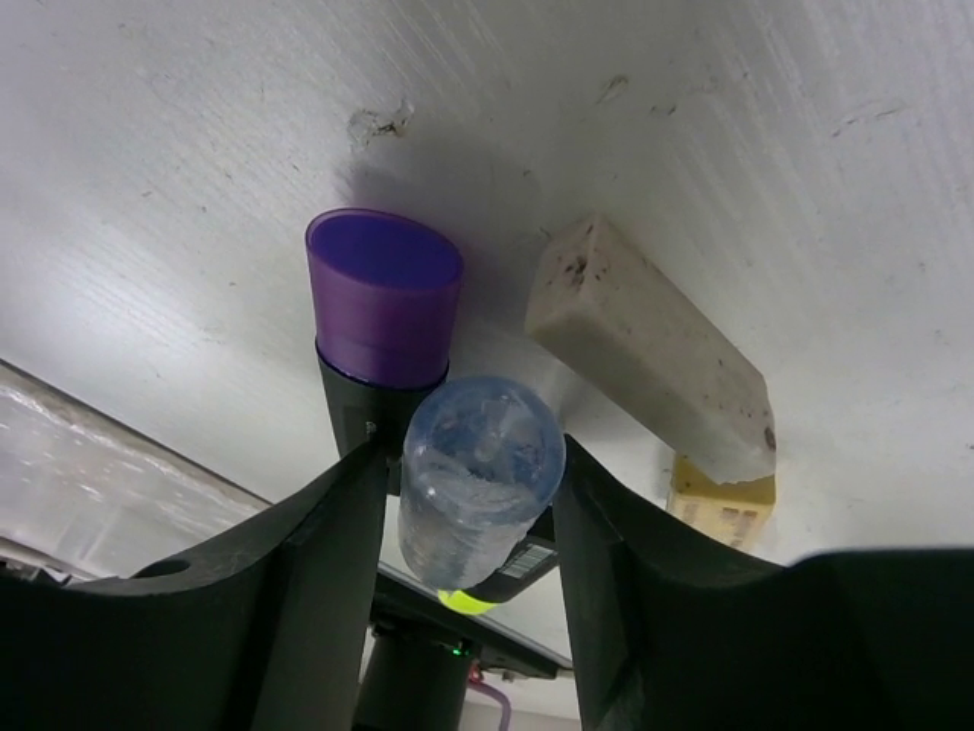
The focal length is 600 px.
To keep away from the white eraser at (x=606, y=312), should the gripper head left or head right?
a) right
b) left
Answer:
b) left
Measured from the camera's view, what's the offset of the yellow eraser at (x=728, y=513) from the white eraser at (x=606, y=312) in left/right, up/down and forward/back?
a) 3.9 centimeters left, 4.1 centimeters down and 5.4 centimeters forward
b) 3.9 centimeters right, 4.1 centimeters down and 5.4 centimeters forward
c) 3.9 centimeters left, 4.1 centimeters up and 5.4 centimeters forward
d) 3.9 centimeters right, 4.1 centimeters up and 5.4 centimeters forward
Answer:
b) 3.9 centimeters right, 4.1 centimeters down and 5.4 centimeters forward
